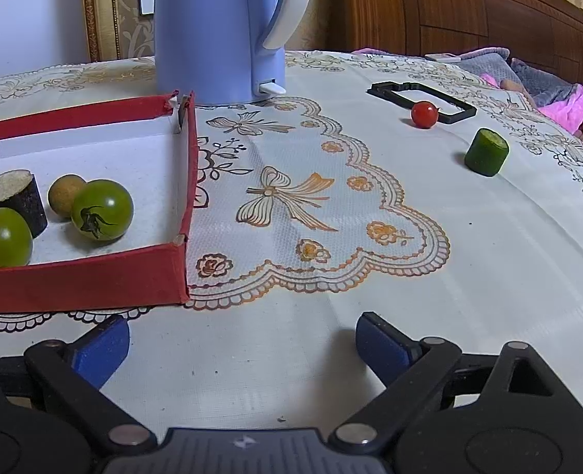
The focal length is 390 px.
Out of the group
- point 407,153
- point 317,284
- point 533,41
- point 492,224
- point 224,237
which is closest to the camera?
point 317,284

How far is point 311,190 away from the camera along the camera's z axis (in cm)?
24.7

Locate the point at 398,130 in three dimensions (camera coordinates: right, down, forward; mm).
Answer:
(100, -97, 340)

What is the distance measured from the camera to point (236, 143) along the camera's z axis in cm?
29.2

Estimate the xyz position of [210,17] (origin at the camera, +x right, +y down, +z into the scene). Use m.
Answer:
(-0.070, -0.204, 0.312)

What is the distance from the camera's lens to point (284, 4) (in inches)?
11.48

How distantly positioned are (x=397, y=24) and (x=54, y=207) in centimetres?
102.4

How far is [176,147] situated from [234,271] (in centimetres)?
13.3

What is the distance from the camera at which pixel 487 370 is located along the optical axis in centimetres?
8.7

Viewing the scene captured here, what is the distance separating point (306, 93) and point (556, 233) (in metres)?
0.29

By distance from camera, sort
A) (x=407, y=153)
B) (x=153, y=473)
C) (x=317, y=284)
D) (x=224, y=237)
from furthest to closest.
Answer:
1. (x=407, y=153)
2. (x=224, y=237)
3. (x=317, y=284)
4. (x=153, y=473)

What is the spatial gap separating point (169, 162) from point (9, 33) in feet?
2.67

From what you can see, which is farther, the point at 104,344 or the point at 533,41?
the point at 533,41

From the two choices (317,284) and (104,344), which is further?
(317,284)

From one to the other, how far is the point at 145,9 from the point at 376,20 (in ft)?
1.92

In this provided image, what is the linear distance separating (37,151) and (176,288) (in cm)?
21.3

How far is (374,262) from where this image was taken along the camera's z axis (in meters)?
0.20

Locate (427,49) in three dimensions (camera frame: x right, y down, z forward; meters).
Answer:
(0.418, -0.547, 1.007)

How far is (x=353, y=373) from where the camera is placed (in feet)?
0.47

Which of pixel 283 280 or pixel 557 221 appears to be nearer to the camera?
pixel 283 280

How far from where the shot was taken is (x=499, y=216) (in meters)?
0.24

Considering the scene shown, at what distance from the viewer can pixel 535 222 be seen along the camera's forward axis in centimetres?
24.1

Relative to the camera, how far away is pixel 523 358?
8.0cm
